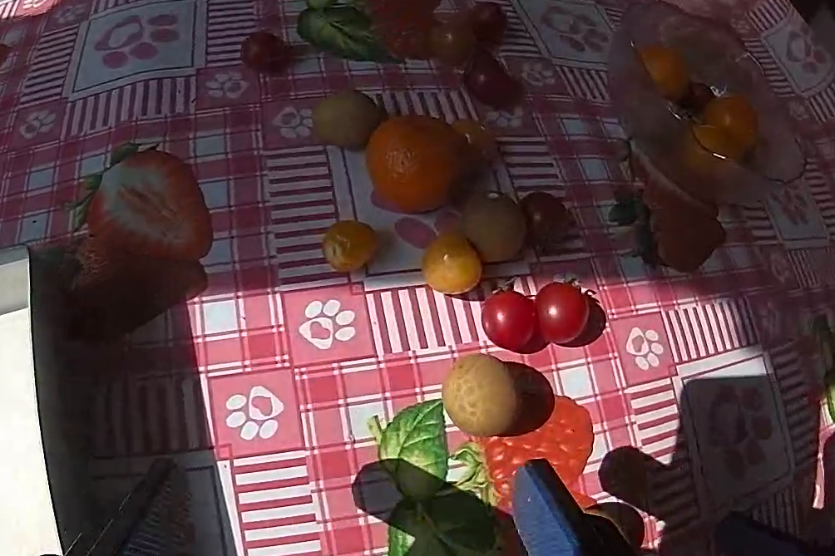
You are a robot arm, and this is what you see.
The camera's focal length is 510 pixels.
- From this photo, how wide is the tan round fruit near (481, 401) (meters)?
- Somewhere near 0.024 meters.
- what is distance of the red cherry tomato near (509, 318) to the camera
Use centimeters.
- About 17.4 centimeters from the camera.
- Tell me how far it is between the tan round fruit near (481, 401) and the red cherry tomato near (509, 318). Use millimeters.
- Just about 36 millimeters.
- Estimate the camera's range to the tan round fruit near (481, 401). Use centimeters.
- 15.4 centimeters.
